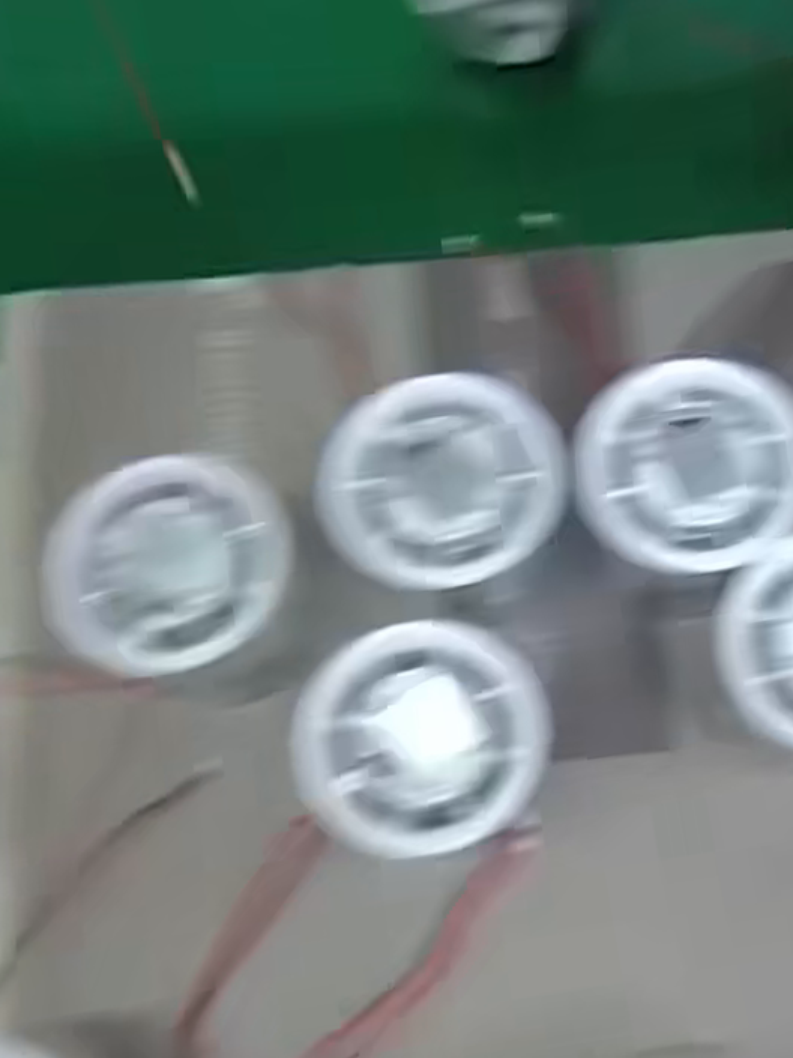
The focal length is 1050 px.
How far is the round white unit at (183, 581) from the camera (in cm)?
27.1
